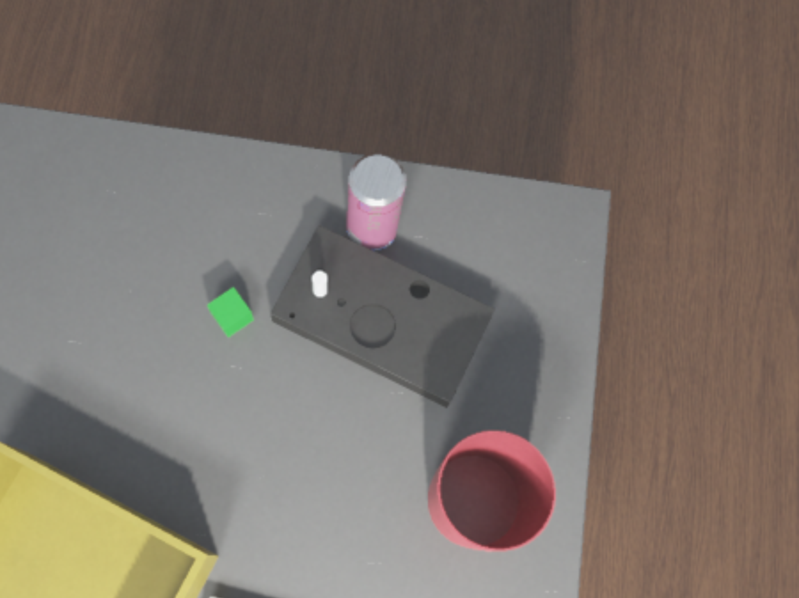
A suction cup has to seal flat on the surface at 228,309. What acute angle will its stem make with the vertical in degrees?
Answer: 1°
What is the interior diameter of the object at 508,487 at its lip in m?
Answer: 0.10 meters
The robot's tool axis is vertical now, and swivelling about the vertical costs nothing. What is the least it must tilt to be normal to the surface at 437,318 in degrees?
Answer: 0°
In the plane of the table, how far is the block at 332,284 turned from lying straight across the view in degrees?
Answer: 26°
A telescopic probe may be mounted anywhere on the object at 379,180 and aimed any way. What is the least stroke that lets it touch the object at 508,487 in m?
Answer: 0.22 meters
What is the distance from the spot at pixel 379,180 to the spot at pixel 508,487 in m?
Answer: 0.32 meters
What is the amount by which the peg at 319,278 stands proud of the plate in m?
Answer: 0.04 meters
